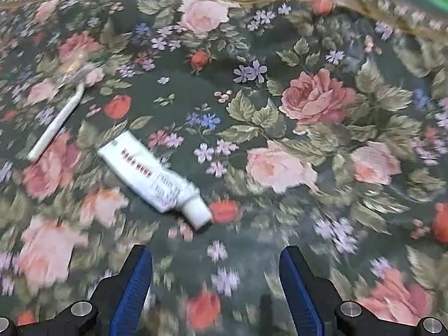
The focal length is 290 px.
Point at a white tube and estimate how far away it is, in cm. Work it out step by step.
Position in the image: (155, 178)
Endpoints: (142, 200), (168, 168)
Span in pixels = sqrt((168 - 142)^2 + (200 - 168)^2) = 41 px
Actual span: about 2.6 cm
Depth = focal length * actual span / span in pixels = 290 * 2.6 / 41 = 18.4 cm
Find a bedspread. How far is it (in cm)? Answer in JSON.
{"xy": [361, 152], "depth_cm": 18.2}
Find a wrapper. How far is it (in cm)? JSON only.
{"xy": [74, 70], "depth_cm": 26.6}
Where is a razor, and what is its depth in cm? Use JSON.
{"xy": [57, 124], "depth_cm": 22.6}
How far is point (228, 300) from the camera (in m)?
0.149
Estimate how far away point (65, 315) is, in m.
0.073
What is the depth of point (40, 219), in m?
0.186
